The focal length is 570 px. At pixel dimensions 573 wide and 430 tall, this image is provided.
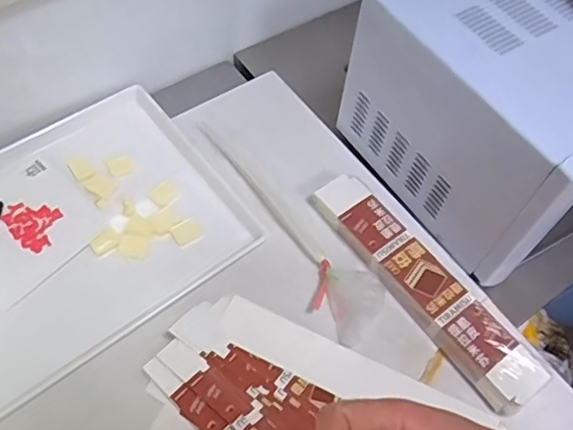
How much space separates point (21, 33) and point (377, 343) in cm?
64.6

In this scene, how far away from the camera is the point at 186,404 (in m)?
0.618

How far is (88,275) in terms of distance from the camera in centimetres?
70.2

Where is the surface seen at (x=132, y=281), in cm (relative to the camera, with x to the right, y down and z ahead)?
(-19.2, 8.3, 70.7)

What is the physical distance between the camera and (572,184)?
54.3 cm

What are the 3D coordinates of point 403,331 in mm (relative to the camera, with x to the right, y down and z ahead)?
(142, 141, 689)

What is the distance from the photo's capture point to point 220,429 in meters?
0.599

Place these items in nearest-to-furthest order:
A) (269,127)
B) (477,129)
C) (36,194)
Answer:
1. (477,129)
2. (36,194)
3. (269,127)

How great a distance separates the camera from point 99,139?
31.53 inches

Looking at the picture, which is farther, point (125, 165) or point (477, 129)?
point (125, 165)

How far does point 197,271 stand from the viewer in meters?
0.720

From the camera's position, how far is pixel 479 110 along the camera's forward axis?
0.600m

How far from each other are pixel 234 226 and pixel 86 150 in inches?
9.46

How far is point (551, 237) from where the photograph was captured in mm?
941

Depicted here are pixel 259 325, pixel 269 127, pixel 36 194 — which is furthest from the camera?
pixel 269 127

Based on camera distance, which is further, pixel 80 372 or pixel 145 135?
pixel 145 135

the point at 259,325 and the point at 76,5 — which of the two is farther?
the point at 76,5

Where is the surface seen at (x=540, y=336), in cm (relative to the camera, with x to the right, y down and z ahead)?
(57.4, 27.5, 129.0)

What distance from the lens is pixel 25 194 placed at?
0.746 m

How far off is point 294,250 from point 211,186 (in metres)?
0.149

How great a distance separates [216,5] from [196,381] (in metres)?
0.558

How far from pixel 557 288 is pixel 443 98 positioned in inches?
13.87

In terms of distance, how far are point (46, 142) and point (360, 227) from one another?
1.474 feet
